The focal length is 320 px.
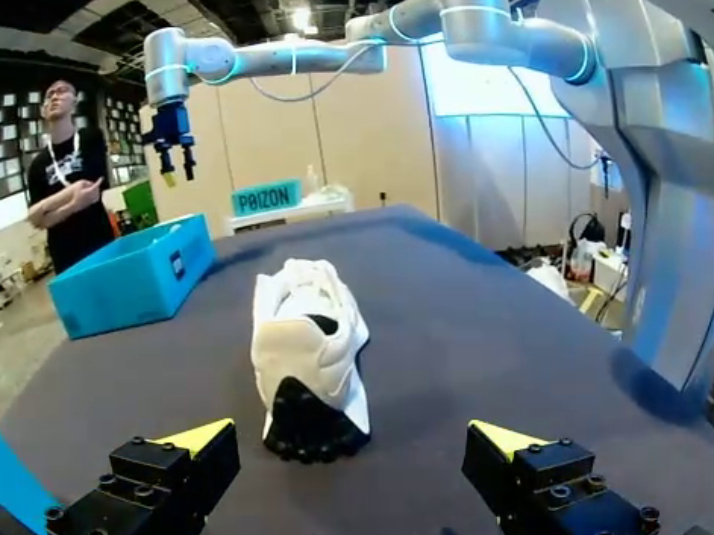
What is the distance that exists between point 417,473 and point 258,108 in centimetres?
252.8

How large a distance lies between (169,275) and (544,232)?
2762 millimetres

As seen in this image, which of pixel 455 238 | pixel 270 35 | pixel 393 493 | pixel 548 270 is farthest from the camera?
pixel 270 35

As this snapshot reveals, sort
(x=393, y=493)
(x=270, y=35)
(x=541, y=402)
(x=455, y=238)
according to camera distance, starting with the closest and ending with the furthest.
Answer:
(x=393, y=493) < (x=541, y=402) < (x=455, y=238) < (x=270, y=35)

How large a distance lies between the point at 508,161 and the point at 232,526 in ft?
8.747

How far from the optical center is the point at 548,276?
1.715m

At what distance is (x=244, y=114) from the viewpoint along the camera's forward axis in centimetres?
218.6

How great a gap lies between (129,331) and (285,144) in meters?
2.059

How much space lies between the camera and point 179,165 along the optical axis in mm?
2355

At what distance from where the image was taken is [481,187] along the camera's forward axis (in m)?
2.345

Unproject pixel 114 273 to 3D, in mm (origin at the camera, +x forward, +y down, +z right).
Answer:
(466, -3, -444)

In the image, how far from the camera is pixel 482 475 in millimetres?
84

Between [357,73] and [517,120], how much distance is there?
1982mm

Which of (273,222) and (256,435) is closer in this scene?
(256,435)

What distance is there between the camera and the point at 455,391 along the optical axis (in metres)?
0.281

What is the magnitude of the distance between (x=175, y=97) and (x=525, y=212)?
2.570m

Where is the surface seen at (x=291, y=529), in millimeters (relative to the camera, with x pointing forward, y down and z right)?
(164, 180, -46)

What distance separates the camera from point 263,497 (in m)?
0.191

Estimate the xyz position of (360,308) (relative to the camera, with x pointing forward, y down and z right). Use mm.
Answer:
(471, 60, 4)

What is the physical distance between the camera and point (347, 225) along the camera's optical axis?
999 millimetres

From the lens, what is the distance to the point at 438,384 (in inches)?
11.62

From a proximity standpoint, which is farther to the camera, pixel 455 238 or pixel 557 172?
pixel 557 172

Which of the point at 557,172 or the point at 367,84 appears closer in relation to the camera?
the point at 367,84
